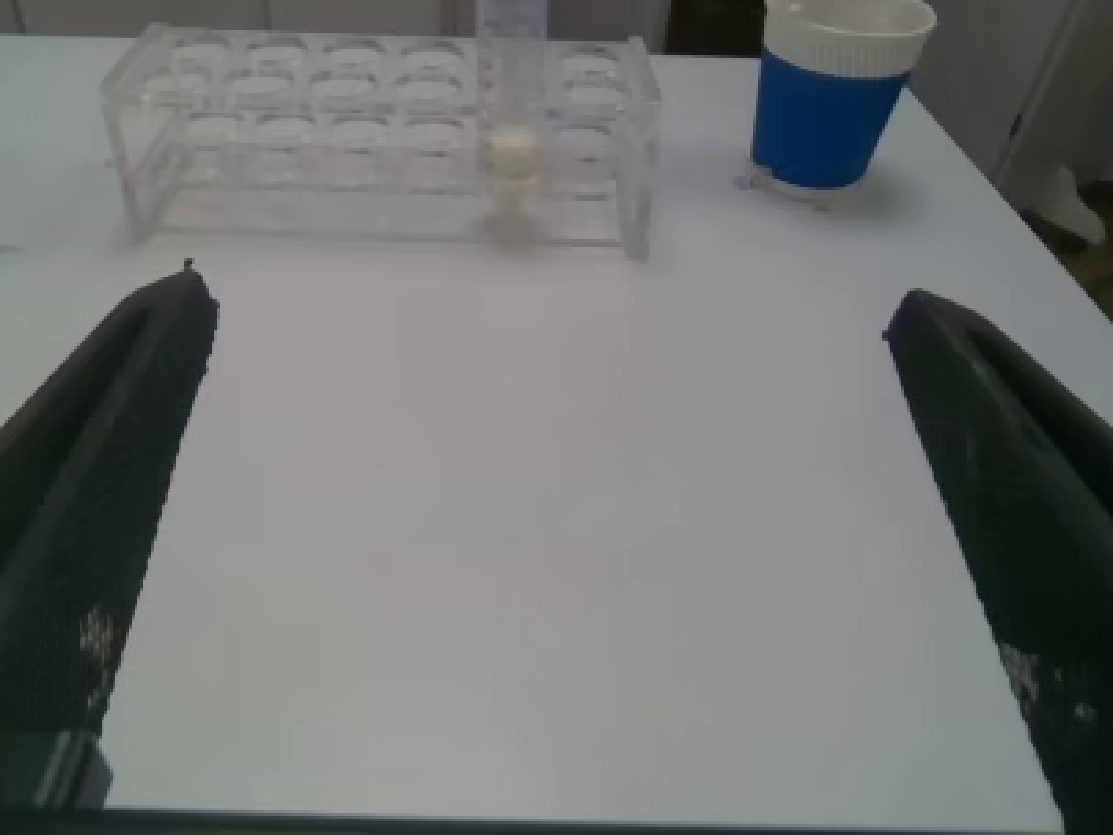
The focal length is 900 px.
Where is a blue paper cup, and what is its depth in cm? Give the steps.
Pixel: (847, 28)
Edges: (762, 82), (896, 95)
Span in the image = sqrt((896 - 762)^2 + (95 - 82)^2) = 135 px
Physical span: about 6.1 cm
Distance from the camera = focal length * physical span / span in the image = 900 * 6.1 / 135 = 40.7 cm
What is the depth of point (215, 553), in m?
0.281
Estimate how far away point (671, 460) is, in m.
0.315
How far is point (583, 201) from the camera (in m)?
0.425
